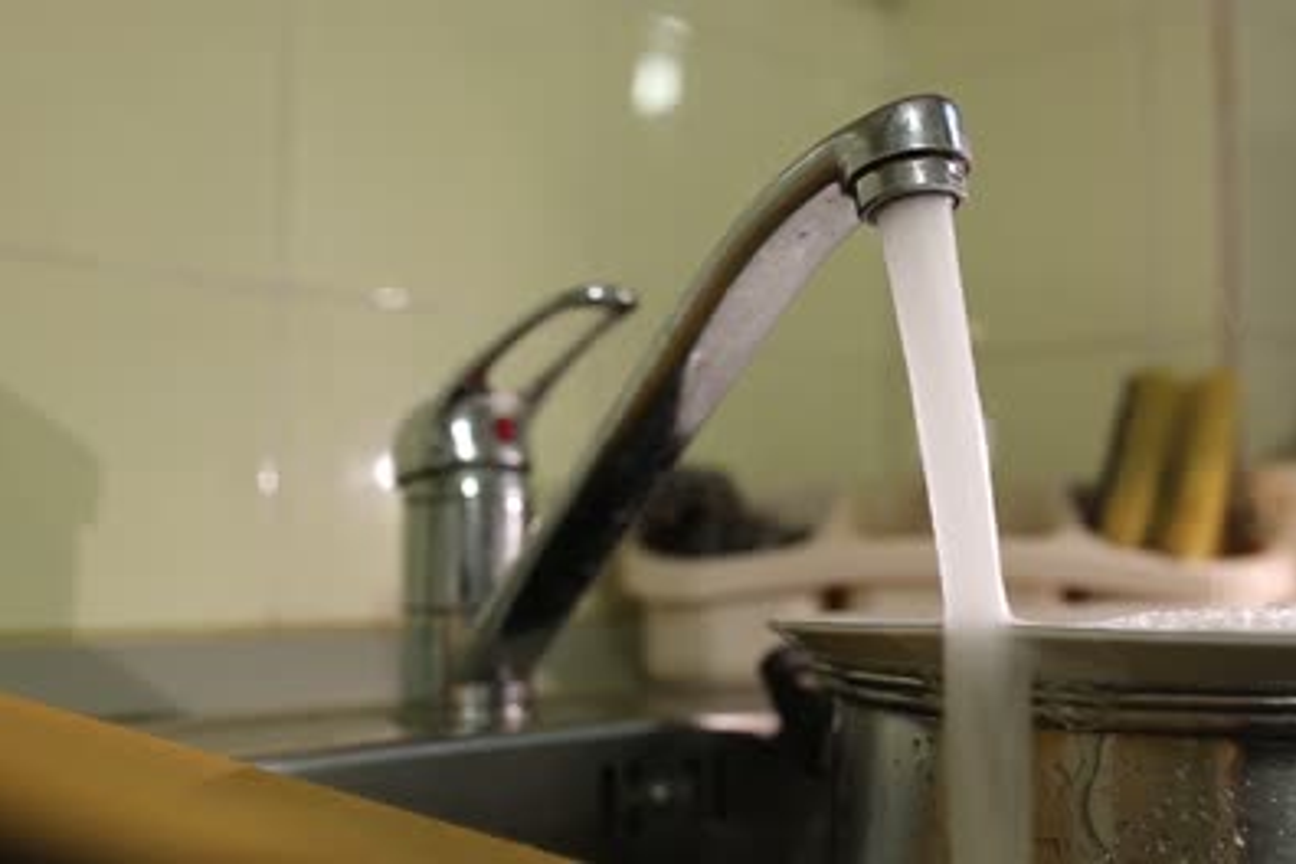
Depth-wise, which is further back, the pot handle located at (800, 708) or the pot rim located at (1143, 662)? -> the pot handle
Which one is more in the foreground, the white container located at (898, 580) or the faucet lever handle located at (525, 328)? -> the faucet lever handle
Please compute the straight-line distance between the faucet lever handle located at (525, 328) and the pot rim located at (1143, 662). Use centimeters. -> 35.8 centimeters
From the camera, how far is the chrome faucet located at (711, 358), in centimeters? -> 82.2 centimeters
